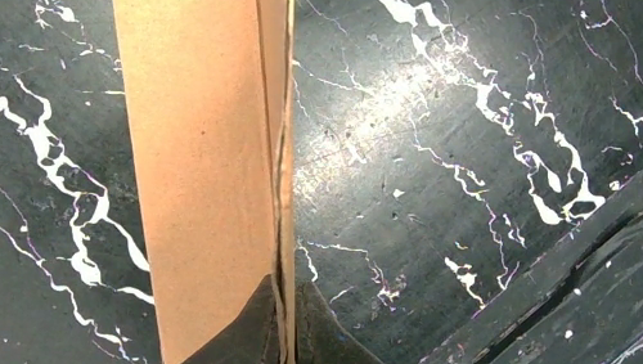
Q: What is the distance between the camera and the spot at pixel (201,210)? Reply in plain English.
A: About 0.194 m from the camera.
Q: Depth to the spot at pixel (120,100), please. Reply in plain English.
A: The depth is 0.284 m.
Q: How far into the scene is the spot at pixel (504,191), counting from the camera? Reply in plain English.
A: The spot at pixel (504,191) sits about 0.339 m away.
